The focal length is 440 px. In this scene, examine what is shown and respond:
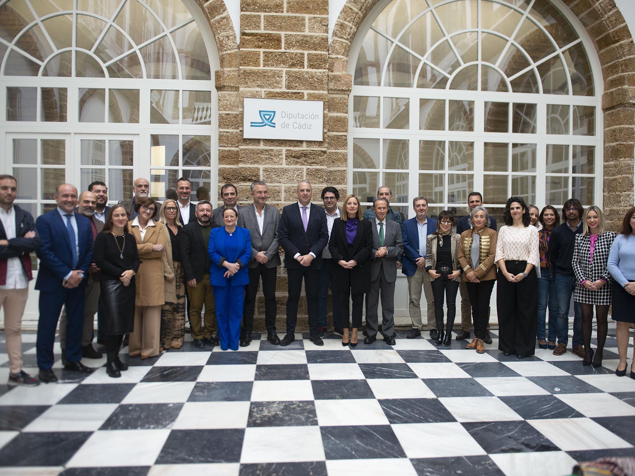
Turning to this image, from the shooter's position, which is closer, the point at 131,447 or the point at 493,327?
the point at 131,447

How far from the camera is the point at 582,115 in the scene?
629 cm

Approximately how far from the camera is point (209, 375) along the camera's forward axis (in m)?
3.82

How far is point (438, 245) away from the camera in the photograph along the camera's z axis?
194 inches

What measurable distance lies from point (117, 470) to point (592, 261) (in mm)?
4366

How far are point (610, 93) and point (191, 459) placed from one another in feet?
22.3

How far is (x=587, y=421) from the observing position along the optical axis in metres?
3.05

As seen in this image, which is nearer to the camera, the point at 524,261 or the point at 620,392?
the point at 620,392

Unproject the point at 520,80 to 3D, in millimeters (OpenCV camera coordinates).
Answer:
(2851, -2209, 6137)

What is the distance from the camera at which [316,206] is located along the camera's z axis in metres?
4.97

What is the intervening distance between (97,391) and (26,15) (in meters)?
4.79

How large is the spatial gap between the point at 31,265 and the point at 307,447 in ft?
7.75

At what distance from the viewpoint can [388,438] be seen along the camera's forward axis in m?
2.76

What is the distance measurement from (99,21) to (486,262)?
545 cm

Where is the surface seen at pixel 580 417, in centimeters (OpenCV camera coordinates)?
(188, 128, 312)

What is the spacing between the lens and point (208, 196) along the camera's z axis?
5.64 metres

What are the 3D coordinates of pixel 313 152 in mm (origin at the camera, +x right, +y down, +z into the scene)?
(-52, -1049, 5364)

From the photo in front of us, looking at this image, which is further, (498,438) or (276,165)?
(276,165)

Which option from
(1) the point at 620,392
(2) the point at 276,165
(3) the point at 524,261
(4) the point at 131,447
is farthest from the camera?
(2) the point at 276,165

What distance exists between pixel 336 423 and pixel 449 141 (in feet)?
14.3

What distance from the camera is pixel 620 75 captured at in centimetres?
597

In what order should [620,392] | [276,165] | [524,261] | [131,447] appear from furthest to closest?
1. [276,165]
2. [524,261]
3. [620,392]
4. [131,447]

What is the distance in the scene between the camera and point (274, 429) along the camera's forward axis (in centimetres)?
285
